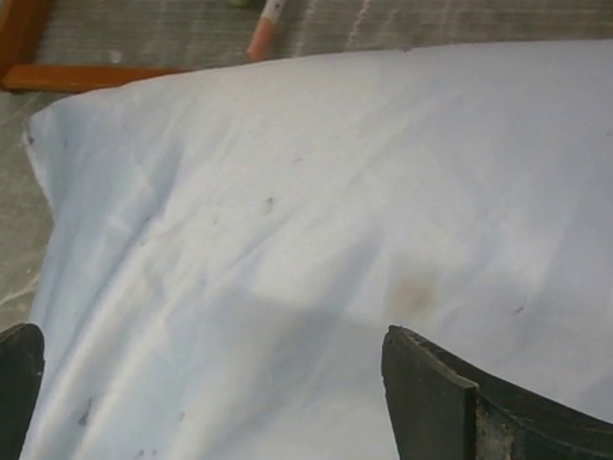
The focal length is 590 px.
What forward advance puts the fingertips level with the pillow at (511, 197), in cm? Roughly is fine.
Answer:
6
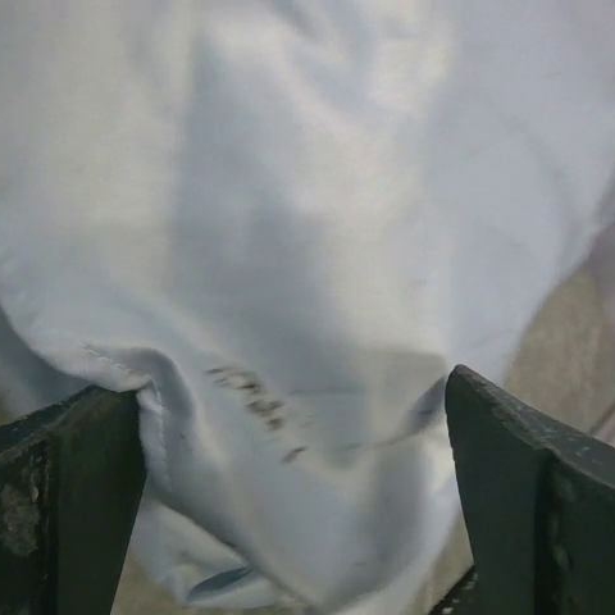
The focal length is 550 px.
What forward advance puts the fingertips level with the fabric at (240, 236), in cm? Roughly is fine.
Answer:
2
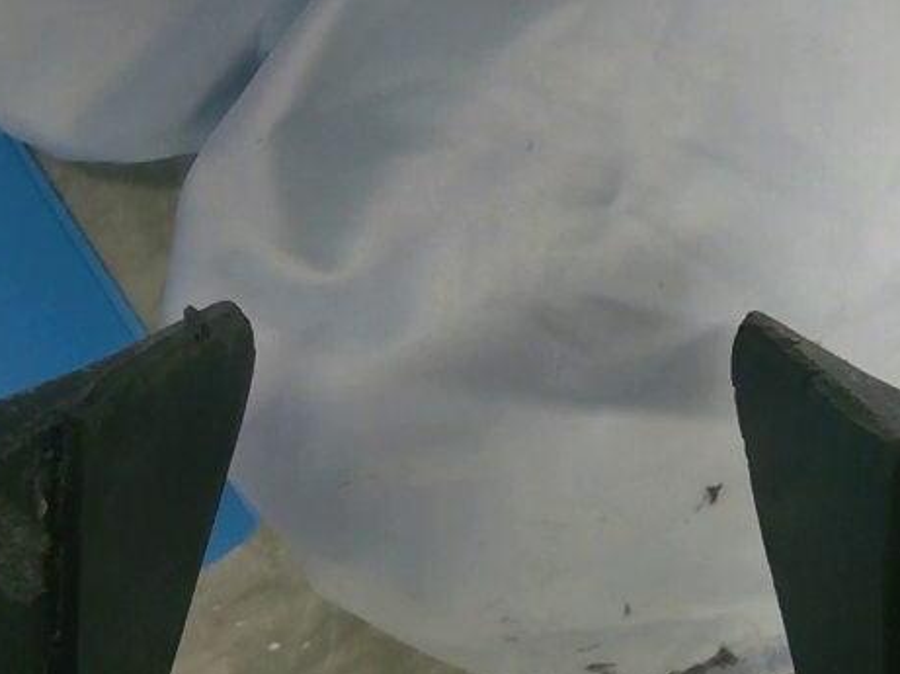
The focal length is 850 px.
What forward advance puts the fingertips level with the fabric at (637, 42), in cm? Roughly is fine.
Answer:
4
